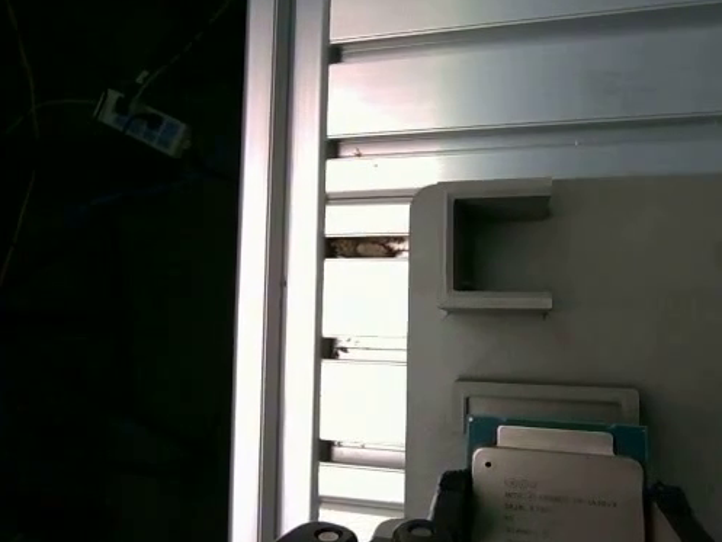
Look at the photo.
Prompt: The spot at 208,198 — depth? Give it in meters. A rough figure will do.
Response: The depth is 1.04m.

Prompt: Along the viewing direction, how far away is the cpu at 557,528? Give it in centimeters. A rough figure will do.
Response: Roughly 15cm.

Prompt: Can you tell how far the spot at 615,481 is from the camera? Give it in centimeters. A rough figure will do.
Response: The camera is 14cm from the spot at 615,481.

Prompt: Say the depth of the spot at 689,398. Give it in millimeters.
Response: 174mm.

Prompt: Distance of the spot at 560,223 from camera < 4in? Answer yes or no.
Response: no

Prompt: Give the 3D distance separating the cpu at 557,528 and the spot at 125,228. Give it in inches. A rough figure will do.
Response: Around 43in.

